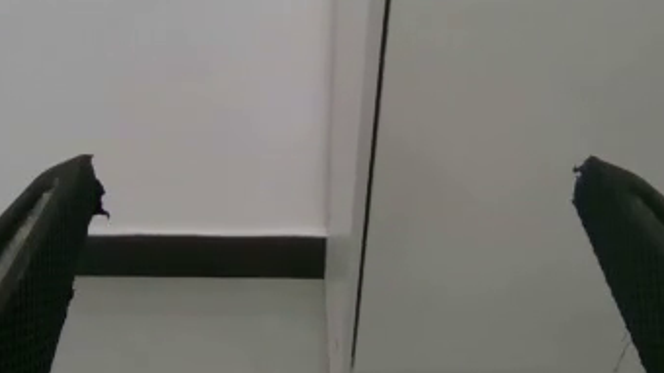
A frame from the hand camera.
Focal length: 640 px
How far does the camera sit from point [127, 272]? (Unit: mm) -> Estimated at 722mm.
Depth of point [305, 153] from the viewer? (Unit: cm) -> 66.0cm from the camera.
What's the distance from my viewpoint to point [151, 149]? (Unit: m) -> It's about 0.646m away.
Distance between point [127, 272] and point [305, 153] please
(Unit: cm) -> 25.7cm or so.
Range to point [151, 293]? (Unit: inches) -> It's about 28.1in away.
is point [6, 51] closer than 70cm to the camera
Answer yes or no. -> Yes.
